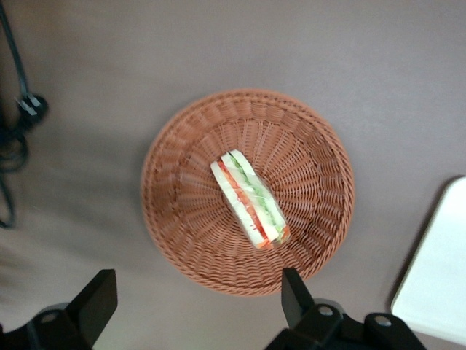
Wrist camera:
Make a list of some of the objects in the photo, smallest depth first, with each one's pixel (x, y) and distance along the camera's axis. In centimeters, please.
wrapped sandwich: [262, 220]; 32.9 cm
brown wicker basket: [296, 152]; 41.5 cm
white rectangular board: [430, 298]; 46.2 cm

